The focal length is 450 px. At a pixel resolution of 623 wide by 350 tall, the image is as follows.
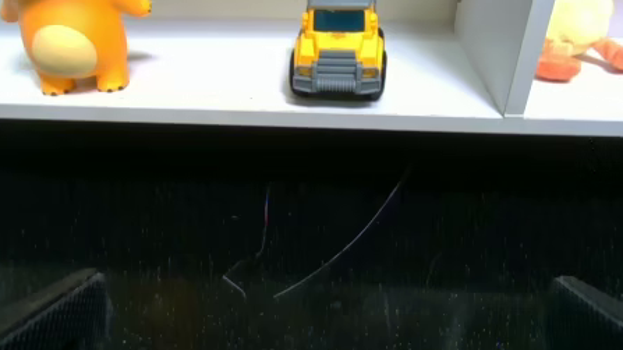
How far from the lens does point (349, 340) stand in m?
0.263

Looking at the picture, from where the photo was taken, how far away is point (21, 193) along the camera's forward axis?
375mm

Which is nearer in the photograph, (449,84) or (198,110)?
(198,110)

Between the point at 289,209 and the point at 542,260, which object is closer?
the point at 542,260

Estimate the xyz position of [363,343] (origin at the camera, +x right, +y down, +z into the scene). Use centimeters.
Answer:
(2.9, 9.7, 26.1)

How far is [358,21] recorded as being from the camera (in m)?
0.283

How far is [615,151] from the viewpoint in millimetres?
433

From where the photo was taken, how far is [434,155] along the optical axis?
42.4 cm

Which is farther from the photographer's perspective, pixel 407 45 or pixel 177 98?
pixel 407 45

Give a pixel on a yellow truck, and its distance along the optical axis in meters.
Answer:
(337, 38), 0.282 meters

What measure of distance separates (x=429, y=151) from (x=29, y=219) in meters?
0.348

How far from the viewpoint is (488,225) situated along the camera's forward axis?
34.6cm

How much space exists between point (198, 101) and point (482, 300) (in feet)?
0.751

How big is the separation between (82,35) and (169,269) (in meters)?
0.166

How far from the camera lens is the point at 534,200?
0.371 m

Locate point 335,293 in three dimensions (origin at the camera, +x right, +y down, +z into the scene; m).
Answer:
(0.015, 0.076, 0.291)

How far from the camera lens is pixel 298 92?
31.1 cm

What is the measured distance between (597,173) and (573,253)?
11.8 centimetres
